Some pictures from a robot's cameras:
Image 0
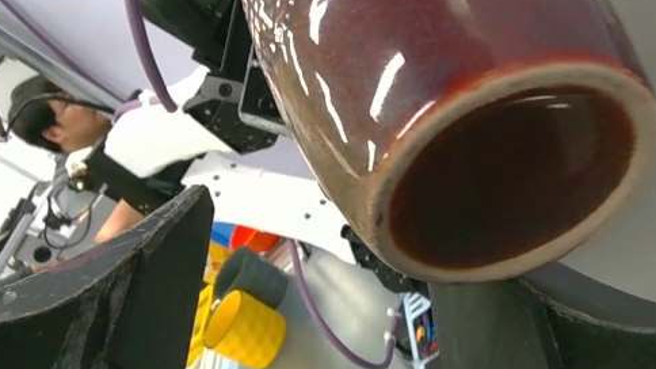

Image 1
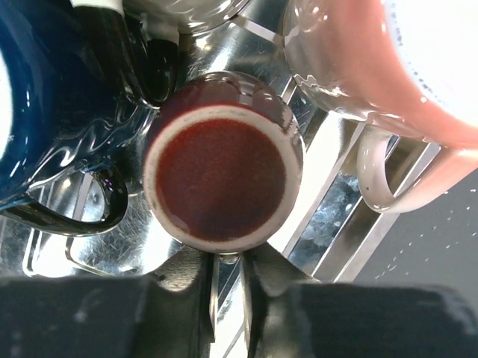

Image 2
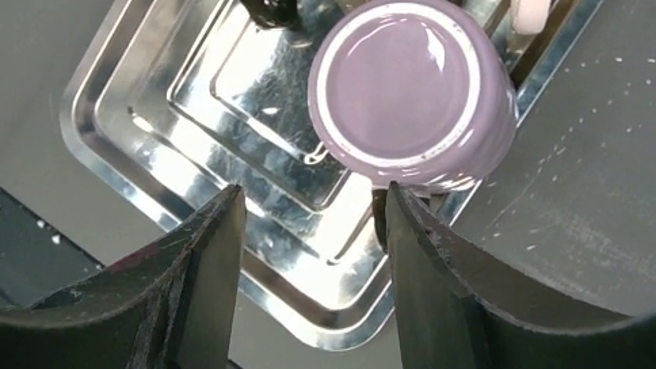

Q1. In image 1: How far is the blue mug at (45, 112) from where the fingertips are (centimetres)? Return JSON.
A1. {"result_cm": 9.3}

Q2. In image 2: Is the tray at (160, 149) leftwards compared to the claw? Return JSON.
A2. {"result": true}

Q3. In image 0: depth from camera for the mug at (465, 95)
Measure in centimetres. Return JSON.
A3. {"result_cm": 6.3}

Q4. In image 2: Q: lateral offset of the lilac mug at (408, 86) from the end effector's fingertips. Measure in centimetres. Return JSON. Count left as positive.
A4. {"left_cm": -3.7}

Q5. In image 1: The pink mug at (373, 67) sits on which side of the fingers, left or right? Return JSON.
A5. {"result": "right"}

